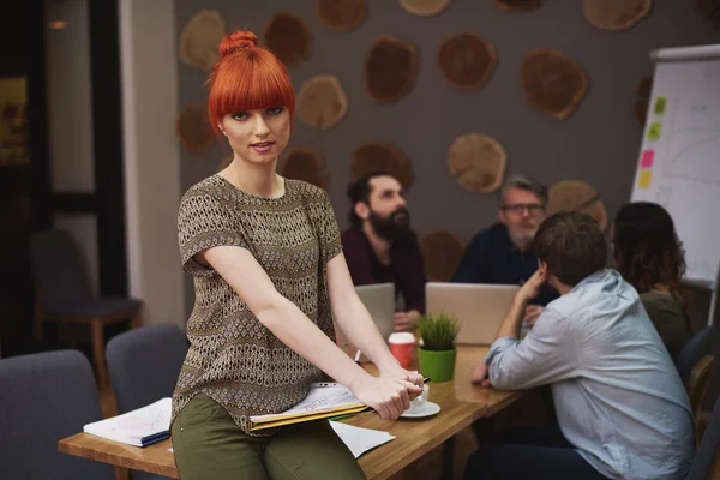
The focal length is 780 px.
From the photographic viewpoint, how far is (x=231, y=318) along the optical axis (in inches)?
53.9

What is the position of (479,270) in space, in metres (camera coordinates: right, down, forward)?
(0.54, 0.14, 3.56)

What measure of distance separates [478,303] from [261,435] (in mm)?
1439

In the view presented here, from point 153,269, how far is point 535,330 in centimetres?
347

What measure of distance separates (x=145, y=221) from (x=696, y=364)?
3580 mm

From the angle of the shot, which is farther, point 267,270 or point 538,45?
point 538,45

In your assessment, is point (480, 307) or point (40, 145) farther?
point (40, 145)

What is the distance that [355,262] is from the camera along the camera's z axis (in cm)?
336

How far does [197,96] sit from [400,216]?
2280 millimetres

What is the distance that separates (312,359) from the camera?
1.31m

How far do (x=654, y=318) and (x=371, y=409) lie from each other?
5.43ft

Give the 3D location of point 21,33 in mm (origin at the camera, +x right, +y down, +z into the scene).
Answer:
(-2191, -1338, 5070)

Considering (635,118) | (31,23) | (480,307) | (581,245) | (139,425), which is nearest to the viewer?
(139,425)

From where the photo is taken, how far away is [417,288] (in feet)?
11.4

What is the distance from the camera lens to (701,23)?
376cm

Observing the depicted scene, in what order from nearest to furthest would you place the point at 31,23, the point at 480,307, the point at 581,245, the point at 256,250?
1. the point at 256,250
2. the point at 581,245
3. the point at 480,307
4. the point at 31,23

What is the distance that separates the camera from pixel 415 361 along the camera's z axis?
8.20 ft

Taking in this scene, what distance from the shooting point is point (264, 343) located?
4.54 feet

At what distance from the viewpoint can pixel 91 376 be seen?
215cm

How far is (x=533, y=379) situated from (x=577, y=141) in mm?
2230

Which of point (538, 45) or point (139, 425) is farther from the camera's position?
point (538, 45)

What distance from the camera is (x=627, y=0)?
3889 mm

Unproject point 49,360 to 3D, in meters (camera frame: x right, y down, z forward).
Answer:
(-0.82, 0.32, 2.08)
